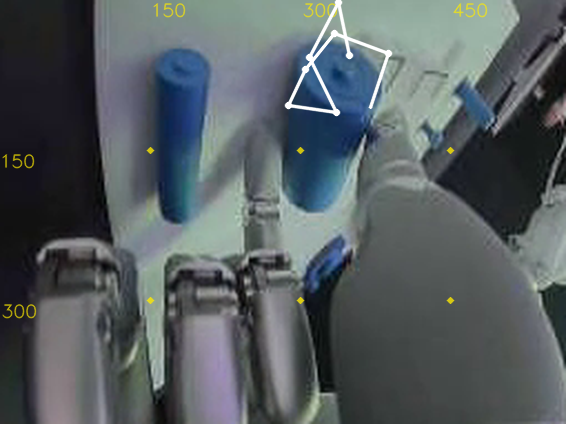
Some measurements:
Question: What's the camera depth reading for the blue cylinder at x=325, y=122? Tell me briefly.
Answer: The range from the camera to the blue cylinder at x=325, y=122 is 108 mm.

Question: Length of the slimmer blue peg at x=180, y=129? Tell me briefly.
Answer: Measured end to end, the slimmer blue peg at x=180, y=129 is approximately 47 mm.

